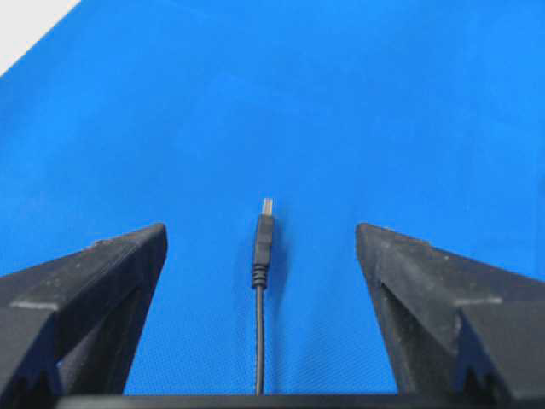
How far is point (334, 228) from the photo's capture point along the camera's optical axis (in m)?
0.276

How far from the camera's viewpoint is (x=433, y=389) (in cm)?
11.6

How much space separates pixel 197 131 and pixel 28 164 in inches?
3.44

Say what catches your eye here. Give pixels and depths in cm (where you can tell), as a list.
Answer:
- blue desk (383,102): 34.1 cm
- wire (259,317)

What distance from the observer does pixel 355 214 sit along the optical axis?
283 mm

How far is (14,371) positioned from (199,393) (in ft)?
0.487

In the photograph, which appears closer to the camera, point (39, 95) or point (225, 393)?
point (225, 393)

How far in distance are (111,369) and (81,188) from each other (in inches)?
6.56

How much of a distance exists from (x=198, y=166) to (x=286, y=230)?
0.192ft

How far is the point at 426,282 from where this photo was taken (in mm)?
108

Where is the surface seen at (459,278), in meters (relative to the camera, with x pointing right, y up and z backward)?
(0.036, -0.014, -0.107)

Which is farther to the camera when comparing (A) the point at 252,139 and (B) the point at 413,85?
(B) the point at 413,85

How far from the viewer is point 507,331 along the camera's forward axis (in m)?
0.085

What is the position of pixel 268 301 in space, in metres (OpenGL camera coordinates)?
(-0.002, -0.043, -0.245)

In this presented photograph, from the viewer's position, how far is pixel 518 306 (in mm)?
93

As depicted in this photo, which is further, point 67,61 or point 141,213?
point 67,61

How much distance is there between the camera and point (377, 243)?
0.451 feet

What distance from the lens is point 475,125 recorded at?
339 millimetres
